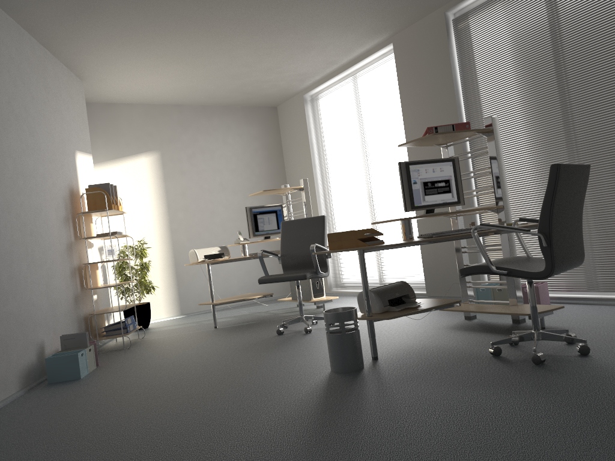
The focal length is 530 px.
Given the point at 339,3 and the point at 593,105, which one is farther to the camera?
the point at 339,3

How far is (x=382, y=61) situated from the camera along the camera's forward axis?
6.36m

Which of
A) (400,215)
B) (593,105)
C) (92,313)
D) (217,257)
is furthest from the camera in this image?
(400,215)

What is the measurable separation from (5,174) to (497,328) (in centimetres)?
384

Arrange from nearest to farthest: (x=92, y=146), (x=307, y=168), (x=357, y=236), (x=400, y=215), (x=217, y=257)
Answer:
(x=357, y=236)
(x=217, y=257)
(x=400, y=215)
(x=92, y=146)
(x=307, y=168)

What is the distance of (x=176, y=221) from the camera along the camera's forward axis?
293 inches

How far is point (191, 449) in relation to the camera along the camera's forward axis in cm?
226

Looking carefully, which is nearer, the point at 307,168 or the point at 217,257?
the point at 217,257

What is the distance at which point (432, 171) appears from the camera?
4.01 meters

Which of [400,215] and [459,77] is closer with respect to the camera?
[459,77]

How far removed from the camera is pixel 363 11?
5258 millimetres

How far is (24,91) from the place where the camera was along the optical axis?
14.9 ft

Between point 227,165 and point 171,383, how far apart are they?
4847mm

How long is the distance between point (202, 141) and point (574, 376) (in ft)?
20.4

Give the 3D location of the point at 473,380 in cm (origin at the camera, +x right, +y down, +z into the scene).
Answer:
(85, 77, 272)

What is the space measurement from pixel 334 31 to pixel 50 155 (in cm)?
311

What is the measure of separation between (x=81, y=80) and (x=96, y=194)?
5.32 feet

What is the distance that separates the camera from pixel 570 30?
4.36 m

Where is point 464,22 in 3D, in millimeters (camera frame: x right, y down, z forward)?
(1550, -2054, 5256)

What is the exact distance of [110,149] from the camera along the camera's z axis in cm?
707

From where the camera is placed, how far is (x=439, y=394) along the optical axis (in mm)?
2564

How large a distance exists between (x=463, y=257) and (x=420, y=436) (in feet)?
8.22

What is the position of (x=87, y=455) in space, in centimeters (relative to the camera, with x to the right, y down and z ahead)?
(-98, 100, 236)
